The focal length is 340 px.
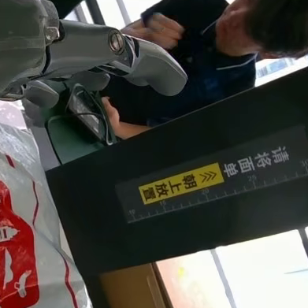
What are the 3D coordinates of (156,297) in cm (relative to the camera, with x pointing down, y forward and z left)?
(18.9, 44.6, -0.2)

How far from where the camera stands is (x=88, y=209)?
1.336 feet

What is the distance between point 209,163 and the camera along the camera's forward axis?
0.364m

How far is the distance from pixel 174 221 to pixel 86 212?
10.7 cm

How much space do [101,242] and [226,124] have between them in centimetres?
19.7

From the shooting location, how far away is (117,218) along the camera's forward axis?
39.8cm

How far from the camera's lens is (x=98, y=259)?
0.410 meters

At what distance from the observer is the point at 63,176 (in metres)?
0.413

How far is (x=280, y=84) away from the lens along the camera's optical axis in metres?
0.340

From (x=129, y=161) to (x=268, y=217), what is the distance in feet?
0.503

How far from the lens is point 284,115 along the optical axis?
1.122 ft

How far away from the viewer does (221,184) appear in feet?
1.193

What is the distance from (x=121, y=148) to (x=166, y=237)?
0.112 metres

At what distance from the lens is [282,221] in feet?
1.158

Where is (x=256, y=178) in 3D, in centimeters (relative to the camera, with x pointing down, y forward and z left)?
(2.4, 35.4, -9.8)

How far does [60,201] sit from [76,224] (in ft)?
0.115

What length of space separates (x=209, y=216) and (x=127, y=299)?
182mm

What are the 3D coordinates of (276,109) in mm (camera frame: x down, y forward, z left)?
(-42, 343, -112)
